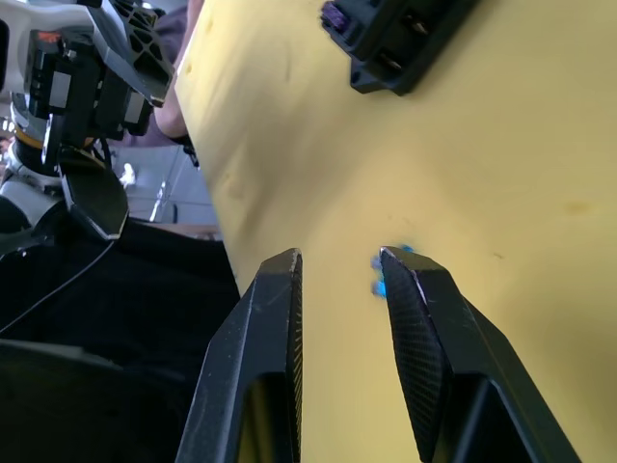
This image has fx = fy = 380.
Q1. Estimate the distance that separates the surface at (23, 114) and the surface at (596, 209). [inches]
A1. approx. 10.4 inches

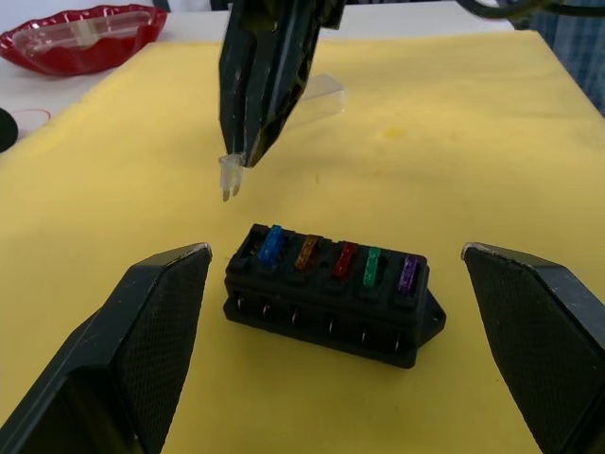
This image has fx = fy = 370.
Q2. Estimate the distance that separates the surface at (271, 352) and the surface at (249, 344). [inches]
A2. approx. 0.5 inches

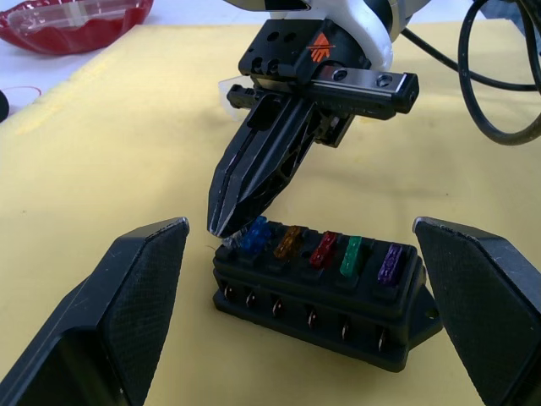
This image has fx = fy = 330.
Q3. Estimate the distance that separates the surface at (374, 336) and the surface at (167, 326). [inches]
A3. approx. 3.5 inches

